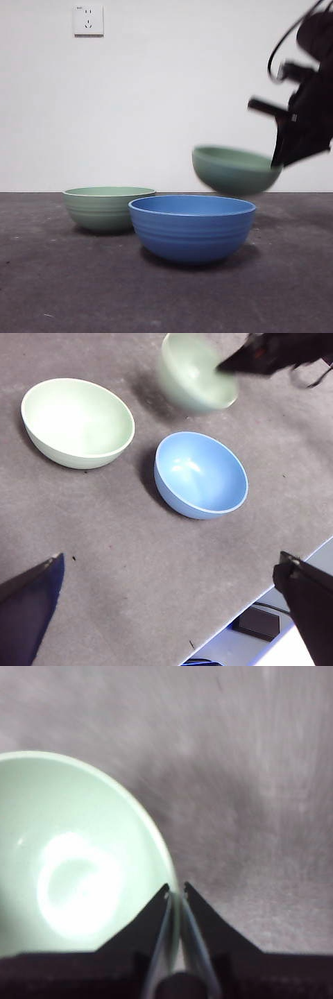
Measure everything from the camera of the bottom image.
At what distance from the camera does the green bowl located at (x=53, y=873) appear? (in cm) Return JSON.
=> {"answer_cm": 18.1}
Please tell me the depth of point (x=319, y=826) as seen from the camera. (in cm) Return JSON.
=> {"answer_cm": 20.5}
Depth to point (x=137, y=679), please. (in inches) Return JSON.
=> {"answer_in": 11.2}
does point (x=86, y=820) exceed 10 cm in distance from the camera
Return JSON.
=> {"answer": true}
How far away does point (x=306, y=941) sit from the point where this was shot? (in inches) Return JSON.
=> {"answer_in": 7.6}
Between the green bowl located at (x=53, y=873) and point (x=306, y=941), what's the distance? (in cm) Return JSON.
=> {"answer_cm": 15.8}
